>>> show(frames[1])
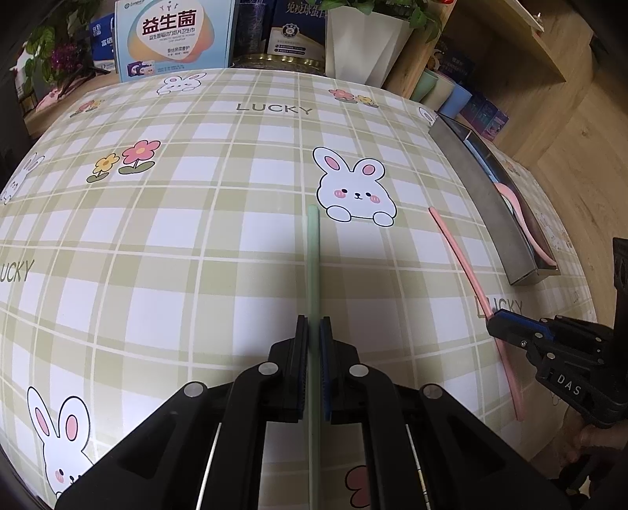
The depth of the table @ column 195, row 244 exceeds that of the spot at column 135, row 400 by 2.1 inches.
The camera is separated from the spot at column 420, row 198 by 8.5 inches.
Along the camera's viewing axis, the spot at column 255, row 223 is 6.3 inches out.
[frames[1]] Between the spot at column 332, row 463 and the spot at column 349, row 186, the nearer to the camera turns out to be the spot at column 332, row 463.
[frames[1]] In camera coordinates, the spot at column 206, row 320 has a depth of 4.8 inches.
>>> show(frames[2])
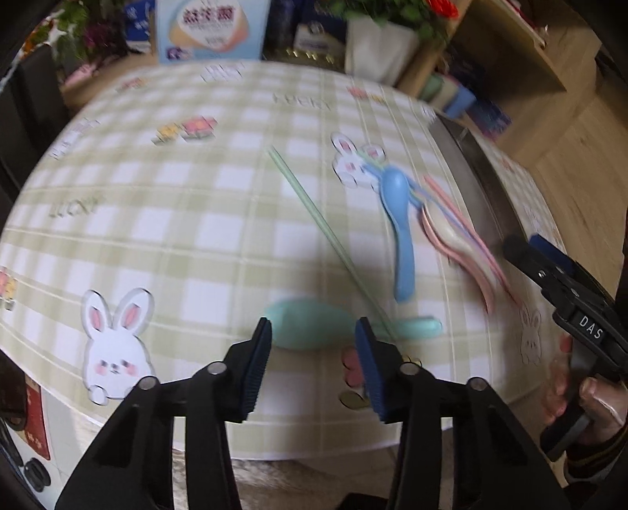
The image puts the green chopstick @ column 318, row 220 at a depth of 8.6 inches.
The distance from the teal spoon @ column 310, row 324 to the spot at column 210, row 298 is 3.1 inches.
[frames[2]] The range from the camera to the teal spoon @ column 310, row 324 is 7.0 inches.
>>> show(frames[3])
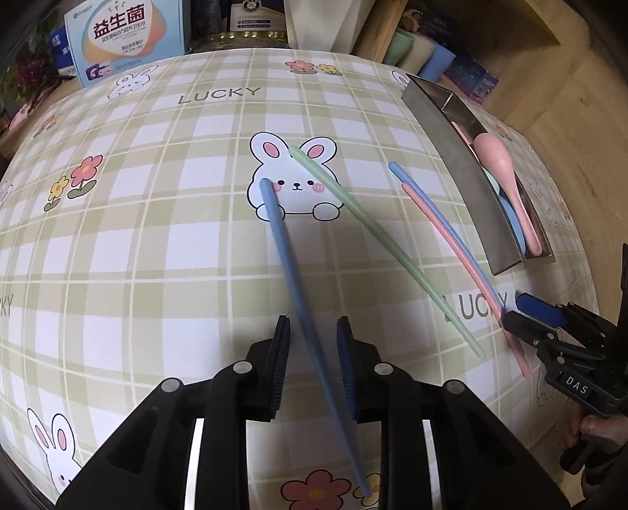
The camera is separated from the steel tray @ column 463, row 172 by 7.8 inches.
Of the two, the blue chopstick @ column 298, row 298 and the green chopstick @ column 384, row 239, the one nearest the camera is the blue chopstick.
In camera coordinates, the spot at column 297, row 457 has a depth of 4.0 inches.
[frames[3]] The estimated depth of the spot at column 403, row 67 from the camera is 14.4 inches.
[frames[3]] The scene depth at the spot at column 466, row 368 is 5.5 inches.
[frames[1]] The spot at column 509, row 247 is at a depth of 7.6 inches.
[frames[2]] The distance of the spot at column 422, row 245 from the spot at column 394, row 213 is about 1.9 inches.
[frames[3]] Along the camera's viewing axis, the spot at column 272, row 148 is 7.1 inches out.
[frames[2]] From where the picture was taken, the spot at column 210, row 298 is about 6.6 inches away.
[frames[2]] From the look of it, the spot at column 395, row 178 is 9.6 inches from the camera.
